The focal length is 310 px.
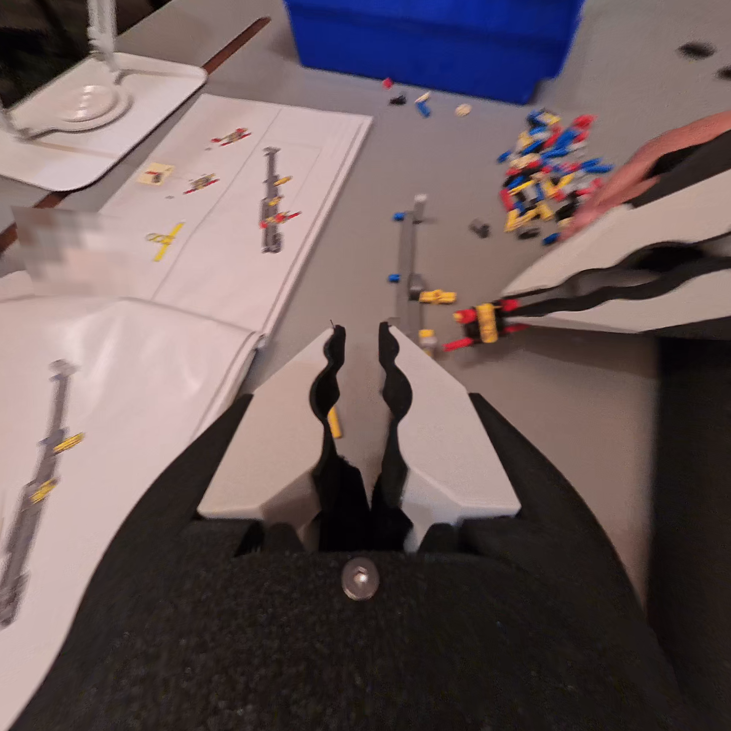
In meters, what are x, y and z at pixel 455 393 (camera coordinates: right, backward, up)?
(0.028, -0.097, -0.009)

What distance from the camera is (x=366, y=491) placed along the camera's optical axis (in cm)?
17.5

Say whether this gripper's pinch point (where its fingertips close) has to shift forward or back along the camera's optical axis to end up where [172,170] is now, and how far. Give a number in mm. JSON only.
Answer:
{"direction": "forward", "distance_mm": 135}

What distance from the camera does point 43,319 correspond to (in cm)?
20.0

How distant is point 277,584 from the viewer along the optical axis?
1.93 inches

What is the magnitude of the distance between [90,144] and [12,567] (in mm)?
371

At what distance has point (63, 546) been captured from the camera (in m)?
0.163

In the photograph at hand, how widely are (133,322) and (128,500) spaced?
11.2 centimetres

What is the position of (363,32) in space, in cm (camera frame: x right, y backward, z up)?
(-0.2, -31.3, 34.0)

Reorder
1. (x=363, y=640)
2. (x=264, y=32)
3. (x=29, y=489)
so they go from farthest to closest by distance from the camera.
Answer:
(x=264, y=32) → (x=29, y=489) → (x=363, y=640)

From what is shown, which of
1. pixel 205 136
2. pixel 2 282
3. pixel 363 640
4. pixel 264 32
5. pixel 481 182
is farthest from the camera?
pixel 264 32

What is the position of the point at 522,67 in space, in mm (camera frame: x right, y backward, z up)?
(149, -291, 283)

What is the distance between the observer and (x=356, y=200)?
0.890 feet

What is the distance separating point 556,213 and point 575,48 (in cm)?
29.0

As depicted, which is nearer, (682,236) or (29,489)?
(682,236)

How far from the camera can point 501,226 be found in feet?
0.833

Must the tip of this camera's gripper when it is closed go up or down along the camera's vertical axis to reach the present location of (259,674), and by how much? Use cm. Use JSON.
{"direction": "down", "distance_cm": 5.5}

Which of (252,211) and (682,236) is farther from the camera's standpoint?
(252,211)

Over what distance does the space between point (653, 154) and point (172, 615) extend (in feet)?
0.822

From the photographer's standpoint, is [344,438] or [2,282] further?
[2,282]

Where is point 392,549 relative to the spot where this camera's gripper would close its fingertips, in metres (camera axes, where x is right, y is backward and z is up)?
(0.014, -0.008, -0.111)

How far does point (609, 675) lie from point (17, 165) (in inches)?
19.95

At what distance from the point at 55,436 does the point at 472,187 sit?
1.173 ft

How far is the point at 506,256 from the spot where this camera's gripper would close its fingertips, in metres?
0.159

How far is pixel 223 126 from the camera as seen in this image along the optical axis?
1.031ft

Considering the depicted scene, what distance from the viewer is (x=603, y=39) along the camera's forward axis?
37.2cm

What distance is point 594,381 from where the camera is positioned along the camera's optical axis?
7.78 inches
